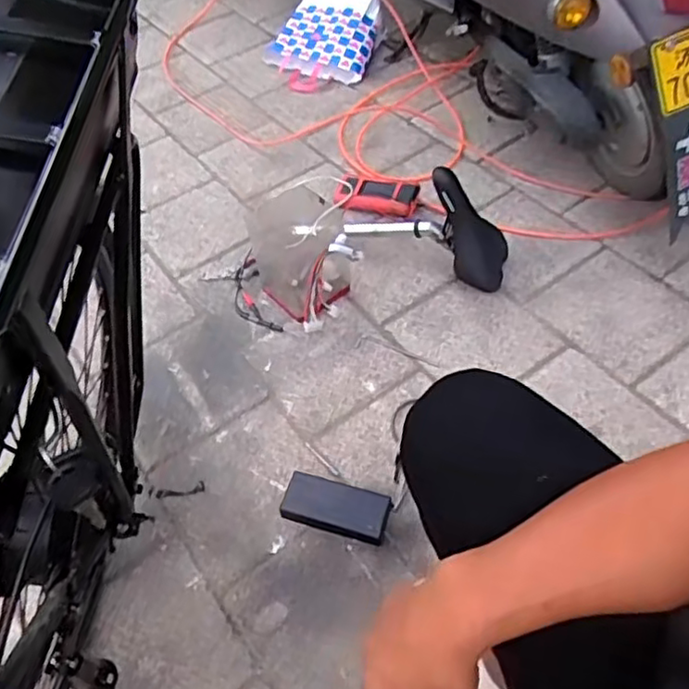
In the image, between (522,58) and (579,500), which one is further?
(522,58)

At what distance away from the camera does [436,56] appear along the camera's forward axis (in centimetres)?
184.4

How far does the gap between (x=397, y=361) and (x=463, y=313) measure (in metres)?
0.18

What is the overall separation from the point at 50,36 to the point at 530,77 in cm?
116.0

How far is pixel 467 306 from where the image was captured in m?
1.31

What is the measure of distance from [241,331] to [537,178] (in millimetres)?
770

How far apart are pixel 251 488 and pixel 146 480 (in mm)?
178

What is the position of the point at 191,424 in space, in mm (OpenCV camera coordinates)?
(-273, 142, 1169)

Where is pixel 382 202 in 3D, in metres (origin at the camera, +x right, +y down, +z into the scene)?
(0.080, -0.309, 1.425)

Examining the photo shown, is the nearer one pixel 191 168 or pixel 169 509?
pixel 169 509

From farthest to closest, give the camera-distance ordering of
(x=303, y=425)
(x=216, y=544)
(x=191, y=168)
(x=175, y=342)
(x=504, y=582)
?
(x=191, y=168) → (x=175, y=342) → (x=303, y=425) → (x=216, y=544) → (x=504, y=582)

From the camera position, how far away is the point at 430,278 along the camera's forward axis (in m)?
1.34

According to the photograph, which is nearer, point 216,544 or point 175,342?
point 216,544

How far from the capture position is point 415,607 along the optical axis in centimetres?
49.1

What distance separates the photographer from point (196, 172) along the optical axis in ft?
5.19

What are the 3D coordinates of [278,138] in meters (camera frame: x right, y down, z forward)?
(-0.170, -0.527, 1.660)

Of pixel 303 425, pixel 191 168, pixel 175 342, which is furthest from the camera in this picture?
pixel 191 168

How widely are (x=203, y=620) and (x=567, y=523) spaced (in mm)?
679

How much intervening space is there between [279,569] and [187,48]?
5.254 ft

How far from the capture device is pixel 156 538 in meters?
1.04

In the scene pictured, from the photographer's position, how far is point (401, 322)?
4.196 feet

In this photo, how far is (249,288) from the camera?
1.34 m

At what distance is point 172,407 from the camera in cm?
119.2
